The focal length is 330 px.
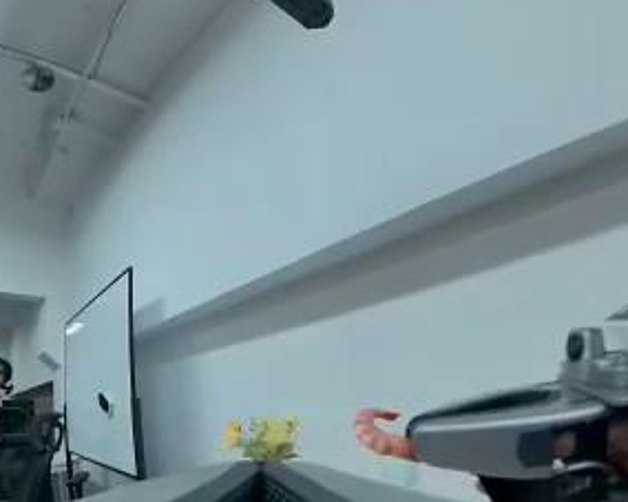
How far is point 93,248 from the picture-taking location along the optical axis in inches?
82.63

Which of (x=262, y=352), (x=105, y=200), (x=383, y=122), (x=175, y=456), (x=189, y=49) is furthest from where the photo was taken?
(x=105, y=200)

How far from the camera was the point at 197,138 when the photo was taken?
1.470 m

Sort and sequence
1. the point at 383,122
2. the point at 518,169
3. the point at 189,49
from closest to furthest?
the point at 518,169 → the point at 383,122 → the point at 189,49

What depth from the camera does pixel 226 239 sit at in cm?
119.3

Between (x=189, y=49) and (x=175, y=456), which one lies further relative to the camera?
(x=189, y=49)

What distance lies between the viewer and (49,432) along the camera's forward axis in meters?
0.892

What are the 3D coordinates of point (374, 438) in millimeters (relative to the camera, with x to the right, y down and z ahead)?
(40, 113, 186)

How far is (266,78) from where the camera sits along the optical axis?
1261mm

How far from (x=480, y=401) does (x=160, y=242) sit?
1.553 metres

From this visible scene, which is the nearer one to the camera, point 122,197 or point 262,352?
point 262,352

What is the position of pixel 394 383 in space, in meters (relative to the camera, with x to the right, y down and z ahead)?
(0.234, 0.365, 0.891)

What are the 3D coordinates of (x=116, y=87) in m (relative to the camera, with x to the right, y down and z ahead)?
(-1.247, -1.123, 1.874)

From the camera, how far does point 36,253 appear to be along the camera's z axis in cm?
239.7

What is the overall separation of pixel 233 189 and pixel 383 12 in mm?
794

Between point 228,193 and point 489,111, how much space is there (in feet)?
2.915

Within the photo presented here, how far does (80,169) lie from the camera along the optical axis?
7.914 feet

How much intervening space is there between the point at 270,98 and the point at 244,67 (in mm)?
311

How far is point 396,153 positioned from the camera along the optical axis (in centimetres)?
86.7

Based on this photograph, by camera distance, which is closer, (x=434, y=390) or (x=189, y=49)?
(x=434, y=390)

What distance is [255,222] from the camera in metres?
1.118

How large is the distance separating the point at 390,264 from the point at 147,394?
1522 millimetres

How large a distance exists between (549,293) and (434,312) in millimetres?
288
